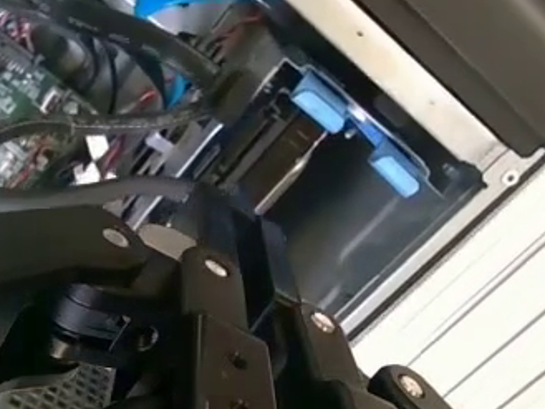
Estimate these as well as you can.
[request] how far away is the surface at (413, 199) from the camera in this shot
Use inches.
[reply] Roughly 9.0 in from the viewpoint.
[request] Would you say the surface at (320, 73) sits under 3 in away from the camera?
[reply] No
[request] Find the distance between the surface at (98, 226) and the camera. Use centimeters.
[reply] It's roughly 11.3 cm from the lens.
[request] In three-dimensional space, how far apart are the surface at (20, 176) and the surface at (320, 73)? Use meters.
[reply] I'd say 0.195 m.
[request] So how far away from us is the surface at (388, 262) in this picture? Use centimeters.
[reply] I'd estimate 21.9 cm.
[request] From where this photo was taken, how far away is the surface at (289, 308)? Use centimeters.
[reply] That's 13.3 cm.
